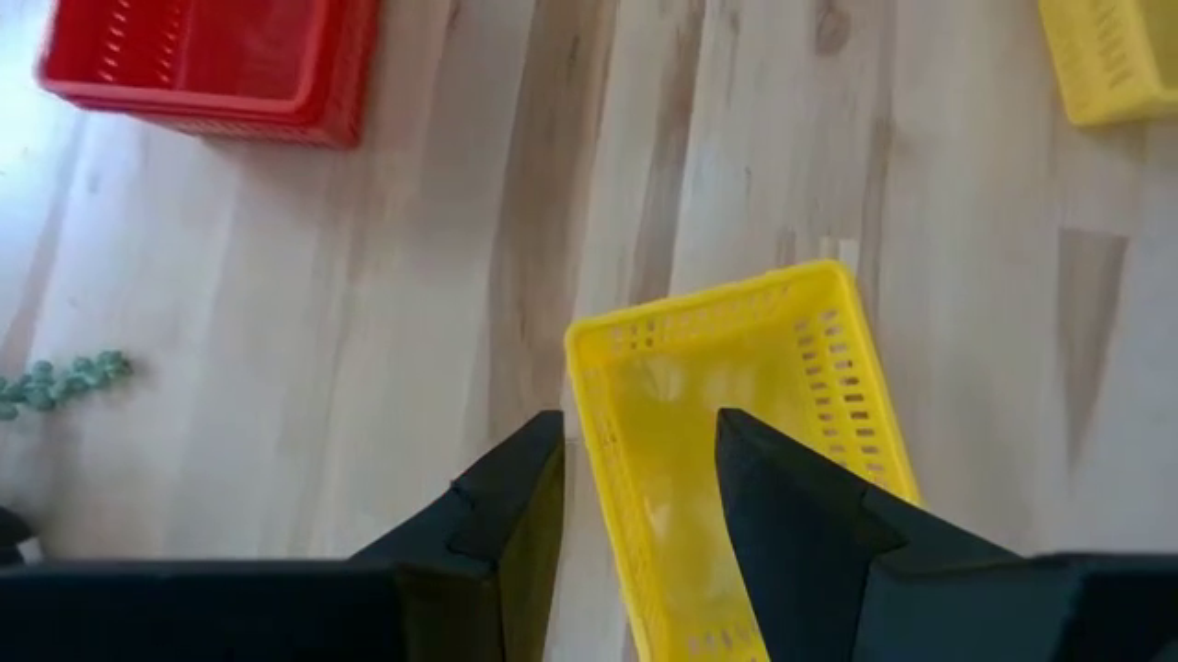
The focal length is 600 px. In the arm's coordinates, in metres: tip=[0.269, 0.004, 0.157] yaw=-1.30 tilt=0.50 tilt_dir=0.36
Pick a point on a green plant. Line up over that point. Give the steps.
Green plant: at (46, 387)
Going straight down, the gripper lands at: (633, 432)
Error right in the image ≈ -0.285 m
Error up in the image ≈ 0.021 m
Image right, in the arm's axes = (cos(yaw), sin(yaw)) = (cos(-1.30), sin(-1.30)) = (0.267, -0.964)
Image up, in the arm's axes = (-sin(yaw), cos(yaw)) = (0.964, 0.267)
Move = error right × image right + error up × image up = -0.285 × (0.267, -0.964) + 0.021 × (0.964, 0.267) = (-0.056, 0.280) m
Goal = tip + move = (0.269, 0.004) + (-0.056, 0.280) = (0.213, 0.284) m
Distance to move = √((-0.056)² + 0.280²) = 0.286 m
Lined up to begin with (within 0.02 m)? 0.286 ≥ 0.02, so no
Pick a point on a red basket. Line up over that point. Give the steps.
Red basket: at (218, 67)
Going straight down, the gripper lands at: (633, 432)
Error right in the image ≈ -0.207 m
Error up in the image ≈ 0.181 m
Image right, in the arm's axes = (cos(yaw), sin(yaw)) = (cos(-1.30), sin(-1.30)) = (0.267, -0.964)
Image up, in the arm's axes = (-sin(yaw), cos(yaw)) = (0.964, 0.267)
Move = error right × image right + error up × image up = -0.207 × (0.267, -0.964) + 0.181 × (0.964, 0.267) = (0.119, 0.248) m
Goal = tip + move = (0.269, 0.004) + (0.119, 0.248) = (0.388, 0.252) m
Distance to move = √(0.119² + 0.248²) = 0.275 m
Lined up to begin with (within 0.02 m)? 0.275 ≥ 0.02, so no
